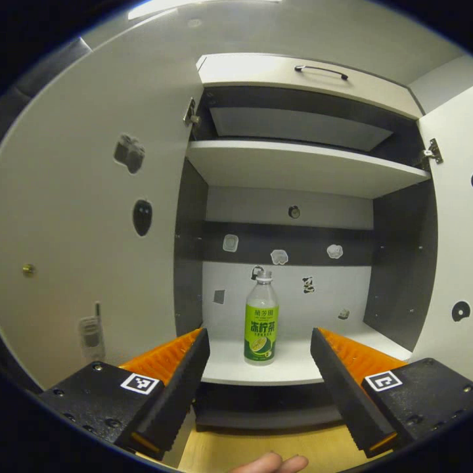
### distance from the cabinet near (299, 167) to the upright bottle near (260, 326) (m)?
about 0.338 m

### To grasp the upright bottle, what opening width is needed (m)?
about 0.057 m

